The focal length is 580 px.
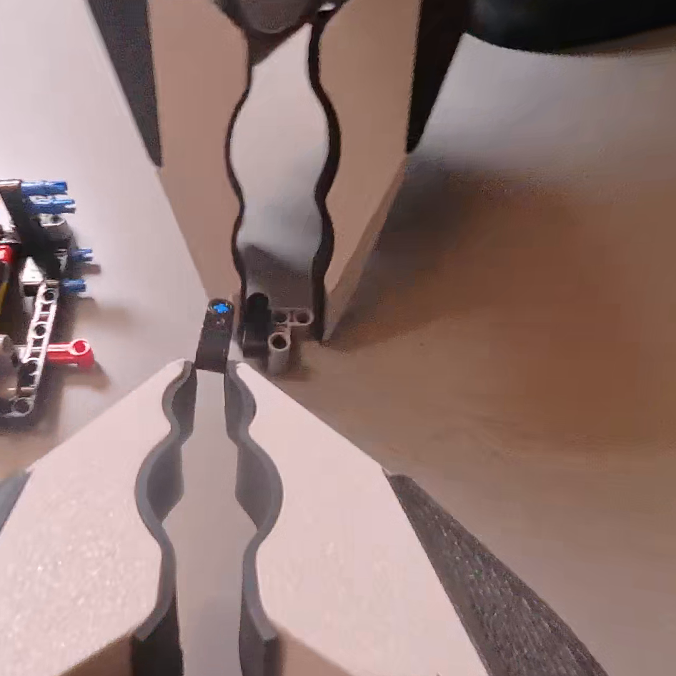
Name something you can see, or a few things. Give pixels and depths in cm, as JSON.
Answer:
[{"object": "table", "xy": [567, 477], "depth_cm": 19.2}, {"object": "short black beam", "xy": [214, 338], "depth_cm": 14.2}]

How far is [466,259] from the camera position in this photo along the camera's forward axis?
0.790 ft

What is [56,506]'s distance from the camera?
7.9cm

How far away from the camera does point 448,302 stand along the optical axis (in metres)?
0.228

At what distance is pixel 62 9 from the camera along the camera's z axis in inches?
12.81

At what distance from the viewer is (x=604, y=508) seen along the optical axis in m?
0.187

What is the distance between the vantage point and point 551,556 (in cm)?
17.6

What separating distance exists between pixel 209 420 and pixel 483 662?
0.450 feet

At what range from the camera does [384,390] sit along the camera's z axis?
0.203 m

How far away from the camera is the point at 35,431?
179mm

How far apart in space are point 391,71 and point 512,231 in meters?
0.099

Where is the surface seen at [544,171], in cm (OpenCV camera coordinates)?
(7.7, -6.3, 27.0)

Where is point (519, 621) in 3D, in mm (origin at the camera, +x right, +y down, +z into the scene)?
(22, 36, 74)
